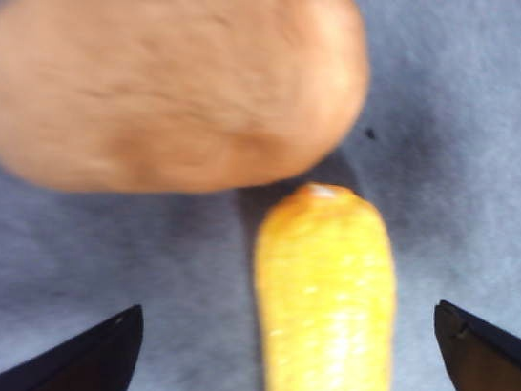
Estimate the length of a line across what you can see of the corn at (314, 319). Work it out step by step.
True span ≈ 4.1 cm
Endpoints: (259, 319), (393, 319)
Apparent span = 393 − 259 = 134 px
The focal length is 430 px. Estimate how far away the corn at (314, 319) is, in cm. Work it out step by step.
Distance from the camera = focal length × true span / apparent span = 430 × 4.1 / 134 = 13.2 cm
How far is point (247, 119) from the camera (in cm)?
9.7
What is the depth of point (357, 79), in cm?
10.7
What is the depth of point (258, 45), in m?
0.094
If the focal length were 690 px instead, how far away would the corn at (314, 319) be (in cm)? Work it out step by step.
Distance from the camera = focal length × true span / apparent span = 690 × 4.1 / 134 = 21.1 cm
